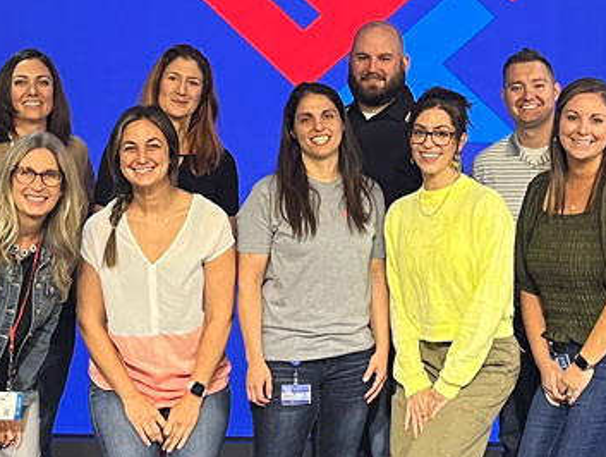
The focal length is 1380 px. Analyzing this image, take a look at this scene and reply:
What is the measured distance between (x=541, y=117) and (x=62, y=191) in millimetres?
1357

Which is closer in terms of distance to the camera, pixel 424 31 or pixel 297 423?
pixel 297 423

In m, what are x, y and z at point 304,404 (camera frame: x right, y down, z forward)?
(0.00, 0.46, 3.59)

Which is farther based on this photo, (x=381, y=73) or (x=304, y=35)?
(x=304, y=35)

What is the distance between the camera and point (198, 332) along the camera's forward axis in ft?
11.5

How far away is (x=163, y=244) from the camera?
346cm

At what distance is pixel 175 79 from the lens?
3.77 meters

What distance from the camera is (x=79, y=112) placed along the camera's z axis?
5474 millimetres

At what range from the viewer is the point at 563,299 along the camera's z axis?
3.48 m

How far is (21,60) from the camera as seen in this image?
12.6 feet

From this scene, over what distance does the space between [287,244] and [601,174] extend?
2.65 ft

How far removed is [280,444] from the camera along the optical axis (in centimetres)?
358

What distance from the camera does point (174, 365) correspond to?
3469mm

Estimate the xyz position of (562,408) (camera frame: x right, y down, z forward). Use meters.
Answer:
(0.65, 0.45, 3.47)

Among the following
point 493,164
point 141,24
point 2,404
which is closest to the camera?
point 2,404

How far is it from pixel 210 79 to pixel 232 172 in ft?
0.87

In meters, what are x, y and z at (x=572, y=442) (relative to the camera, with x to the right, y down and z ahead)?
(0.67, 0.53, 3.41)

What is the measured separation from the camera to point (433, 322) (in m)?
3.44

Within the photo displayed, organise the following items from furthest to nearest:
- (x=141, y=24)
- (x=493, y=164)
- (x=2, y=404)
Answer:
(x=141, y=24) → (x=493, y=164) → (x=2, y=404)

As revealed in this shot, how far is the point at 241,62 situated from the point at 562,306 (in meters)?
2.37

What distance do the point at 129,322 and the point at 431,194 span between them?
82 centimetres

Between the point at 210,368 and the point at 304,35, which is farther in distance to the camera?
the point at 304,35

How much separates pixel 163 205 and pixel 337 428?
753mm
